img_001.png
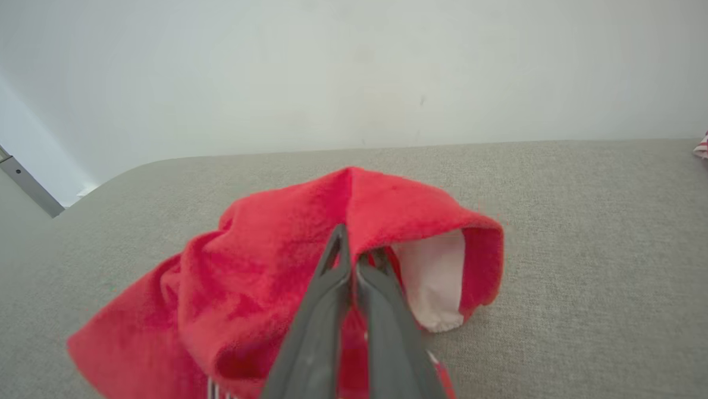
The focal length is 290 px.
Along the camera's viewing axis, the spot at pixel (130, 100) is 692 mm out.
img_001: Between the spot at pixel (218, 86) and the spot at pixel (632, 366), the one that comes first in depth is the spot at pixel (632, 366).
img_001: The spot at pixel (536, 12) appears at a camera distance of 385 mm.
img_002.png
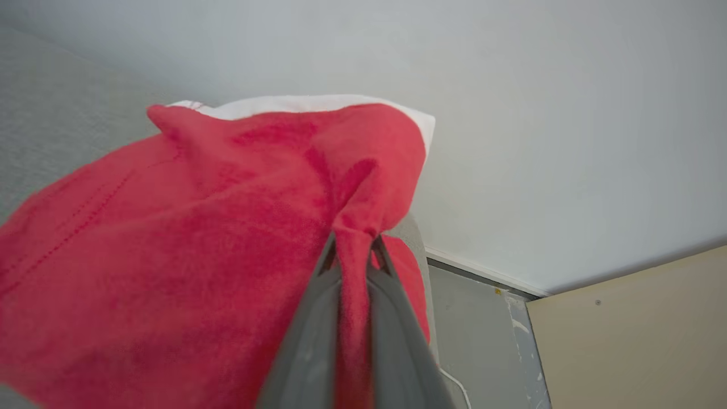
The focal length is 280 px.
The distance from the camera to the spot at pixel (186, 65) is 347 mm.
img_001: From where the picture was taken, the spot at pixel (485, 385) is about 132 mm away.
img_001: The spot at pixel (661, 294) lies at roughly 143 mm from the camera.
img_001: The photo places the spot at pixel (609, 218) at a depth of 196 mm.
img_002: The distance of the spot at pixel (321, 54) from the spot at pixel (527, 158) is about 349 mm.
